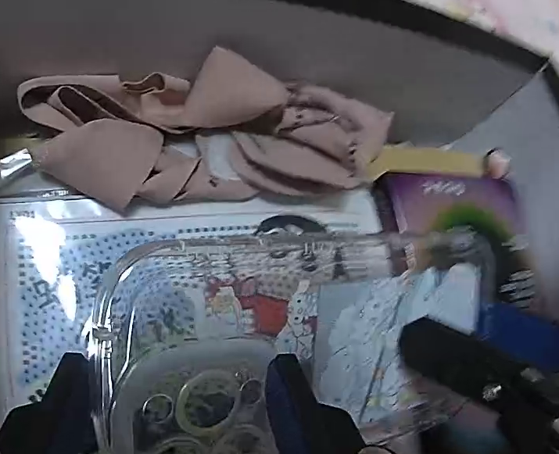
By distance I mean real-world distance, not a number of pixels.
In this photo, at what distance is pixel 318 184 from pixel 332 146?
0.019 m

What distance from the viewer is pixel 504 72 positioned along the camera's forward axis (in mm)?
244

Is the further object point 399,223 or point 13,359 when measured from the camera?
point 399,223

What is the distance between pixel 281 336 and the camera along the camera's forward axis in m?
0.145

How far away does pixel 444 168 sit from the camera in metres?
0.264

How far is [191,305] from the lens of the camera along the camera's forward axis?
13.7 cm

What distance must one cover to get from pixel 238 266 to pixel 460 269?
0.089 meters

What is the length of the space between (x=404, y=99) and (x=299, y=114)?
0.078m

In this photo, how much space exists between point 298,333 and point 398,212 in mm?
104

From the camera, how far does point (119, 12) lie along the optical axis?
0.519 ft

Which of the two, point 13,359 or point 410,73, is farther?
point 410,73

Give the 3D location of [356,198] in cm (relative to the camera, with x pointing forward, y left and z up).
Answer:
(22.0, -3.6, 1.3)

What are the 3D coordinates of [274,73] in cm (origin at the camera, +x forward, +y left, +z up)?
(21.3, 0.0, 7.0)

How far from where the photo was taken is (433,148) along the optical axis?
1.038ft

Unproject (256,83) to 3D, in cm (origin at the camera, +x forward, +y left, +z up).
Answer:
(19.5, 0.8, 6.0)

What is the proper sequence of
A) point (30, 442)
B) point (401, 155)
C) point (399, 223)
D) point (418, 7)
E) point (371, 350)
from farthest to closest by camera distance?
point (401, 155) > point (399, 223) > point (418, 7) > point (371, 350) > point (30, 442)

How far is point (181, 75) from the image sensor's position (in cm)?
19.9

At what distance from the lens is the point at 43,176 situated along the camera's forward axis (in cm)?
16.6

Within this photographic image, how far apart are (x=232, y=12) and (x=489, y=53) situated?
14.0 cm

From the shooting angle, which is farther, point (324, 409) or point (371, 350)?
point (371, 350)

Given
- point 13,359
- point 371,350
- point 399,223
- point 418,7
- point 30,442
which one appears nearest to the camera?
point 30,442

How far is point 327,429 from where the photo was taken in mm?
91

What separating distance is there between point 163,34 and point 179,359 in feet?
0.403
